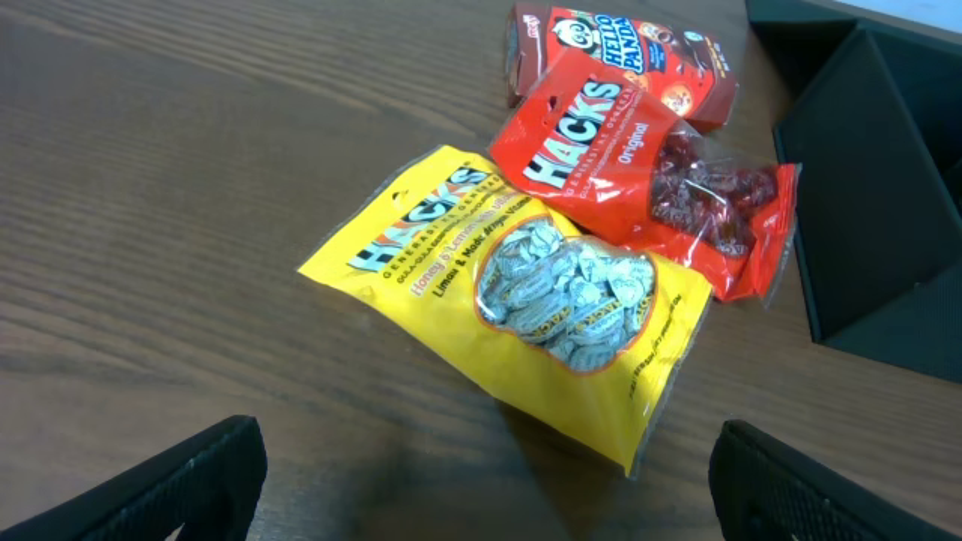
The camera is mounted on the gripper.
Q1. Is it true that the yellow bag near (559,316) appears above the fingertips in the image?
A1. Yes.

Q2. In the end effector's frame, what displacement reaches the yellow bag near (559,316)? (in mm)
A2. Go 30 mm right, 26 mm down and 91 mm forward.

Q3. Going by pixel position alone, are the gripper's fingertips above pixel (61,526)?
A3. Yes.

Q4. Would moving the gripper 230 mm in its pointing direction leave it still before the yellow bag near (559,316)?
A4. No

